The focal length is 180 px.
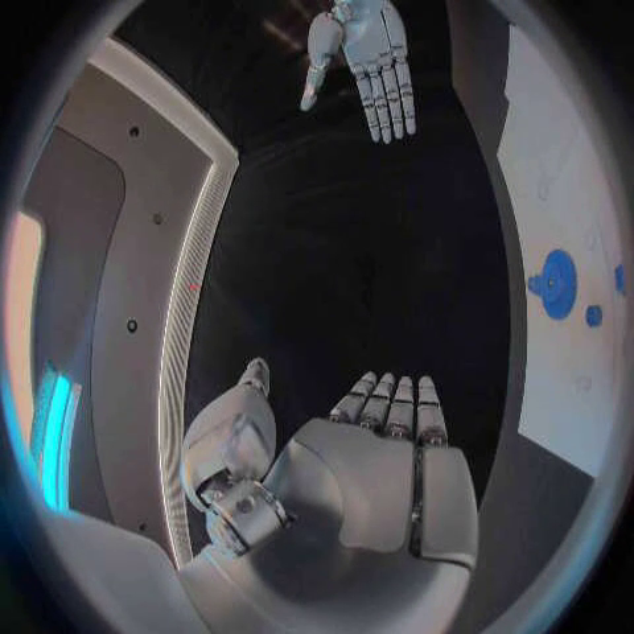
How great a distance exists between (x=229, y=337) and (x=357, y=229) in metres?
0.86

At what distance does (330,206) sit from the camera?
2.620ft

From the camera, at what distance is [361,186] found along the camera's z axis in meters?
0.74

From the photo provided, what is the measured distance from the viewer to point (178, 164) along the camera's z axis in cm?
100.7

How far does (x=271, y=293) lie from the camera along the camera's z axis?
880 mm

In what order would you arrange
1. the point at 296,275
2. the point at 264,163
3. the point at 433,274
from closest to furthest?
the point at 433,274 < the point at 296,275 < the point at 264,163

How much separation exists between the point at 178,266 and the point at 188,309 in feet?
0.99

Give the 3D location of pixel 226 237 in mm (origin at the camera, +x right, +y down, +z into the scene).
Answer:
(-709, -494, 1205)

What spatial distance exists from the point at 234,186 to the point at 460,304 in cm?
171.7

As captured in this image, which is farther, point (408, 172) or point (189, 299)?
point (189, 299)

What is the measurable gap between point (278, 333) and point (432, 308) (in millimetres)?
651

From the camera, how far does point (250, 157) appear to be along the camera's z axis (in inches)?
50.62

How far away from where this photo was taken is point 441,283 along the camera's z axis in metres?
0.53

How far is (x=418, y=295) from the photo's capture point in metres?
0.57

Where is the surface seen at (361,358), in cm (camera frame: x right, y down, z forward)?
(15.0, 11.7, 62.4)

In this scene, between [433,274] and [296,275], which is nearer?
[433,274]

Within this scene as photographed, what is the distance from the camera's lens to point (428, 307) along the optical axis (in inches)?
21.34

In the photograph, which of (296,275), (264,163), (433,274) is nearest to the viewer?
(433,274)

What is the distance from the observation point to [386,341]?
597mm

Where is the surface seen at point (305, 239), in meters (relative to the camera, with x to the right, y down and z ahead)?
(-0.066, -0.303, 0.834)

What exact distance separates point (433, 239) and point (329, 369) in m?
0.56

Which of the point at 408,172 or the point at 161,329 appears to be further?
the point at 161,329

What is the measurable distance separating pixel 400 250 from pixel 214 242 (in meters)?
1.39
